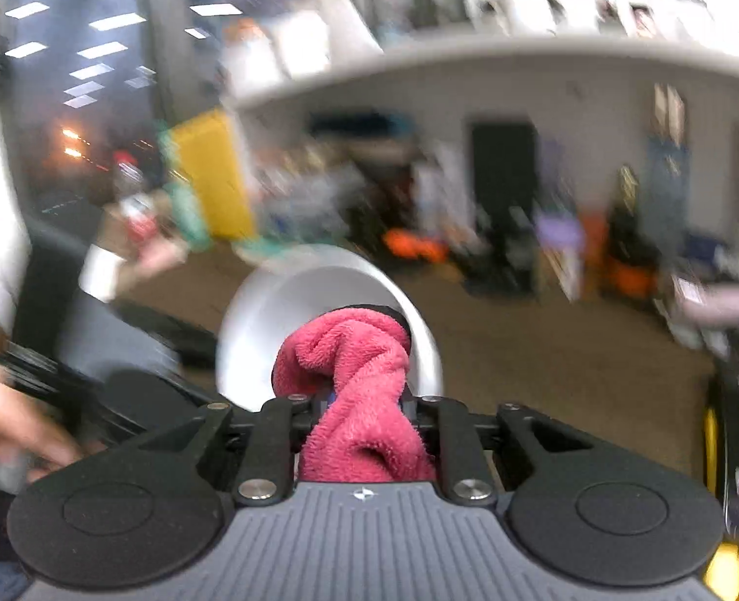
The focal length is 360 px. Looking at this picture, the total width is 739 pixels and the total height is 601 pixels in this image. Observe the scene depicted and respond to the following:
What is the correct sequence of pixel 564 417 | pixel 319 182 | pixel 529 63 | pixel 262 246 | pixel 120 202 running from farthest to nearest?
pixel 120 202 → pixel 262 246 → pixel 319 182 → pixel 529 63 → pixel 564 417

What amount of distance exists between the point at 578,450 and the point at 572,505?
0.97 inches

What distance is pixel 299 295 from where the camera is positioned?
20.0 centimetres

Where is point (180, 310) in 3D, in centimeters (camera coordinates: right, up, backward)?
(-23.3, -1.2, -40.4)

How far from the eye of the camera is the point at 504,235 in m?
0.330

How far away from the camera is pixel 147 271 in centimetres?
54.6

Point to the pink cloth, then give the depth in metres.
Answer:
(358, 364), 0.119 metres

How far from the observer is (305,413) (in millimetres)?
101

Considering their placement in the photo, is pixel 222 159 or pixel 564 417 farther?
pixel 222 159

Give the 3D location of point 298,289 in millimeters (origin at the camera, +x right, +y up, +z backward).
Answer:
(-39, 6, -198)

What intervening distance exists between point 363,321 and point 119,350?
124 millimetres

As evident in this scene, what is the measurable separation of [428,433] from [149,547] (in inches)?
2.85

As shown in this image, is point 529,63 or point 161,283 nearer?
point 529,63

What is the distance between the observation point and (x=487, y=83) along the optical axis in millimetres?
389

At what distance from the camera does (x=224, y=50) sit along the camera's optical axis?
1.363 feet

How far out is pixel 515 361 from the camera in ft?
0.852

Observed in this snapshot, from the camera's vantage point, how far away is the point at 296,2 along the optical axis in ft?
1.426

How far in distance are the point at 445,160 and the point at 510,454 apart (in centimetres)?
39.5
